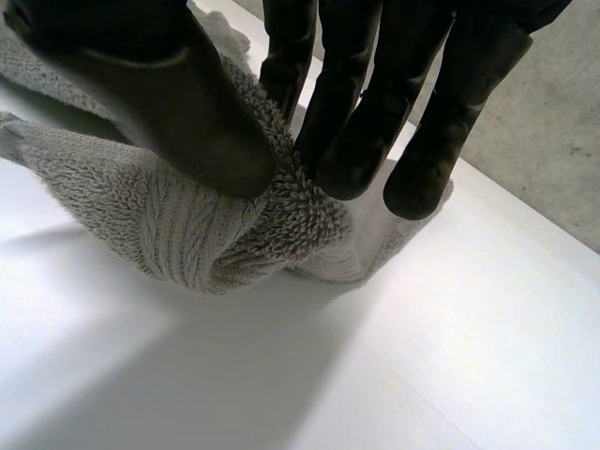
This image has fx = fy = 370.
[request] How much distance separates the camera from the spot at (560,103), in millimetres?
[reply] 555mm
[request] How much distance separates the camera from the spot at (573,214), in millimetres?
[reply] 591mm
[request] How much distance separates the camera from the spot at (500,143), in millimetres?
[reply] 613mm
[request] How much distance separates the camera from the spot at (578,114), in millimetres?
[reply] 548mm
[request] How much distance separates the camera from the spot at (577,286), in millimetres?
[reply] 437mm
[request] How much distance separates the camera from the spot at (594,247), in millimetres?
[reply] 589mm
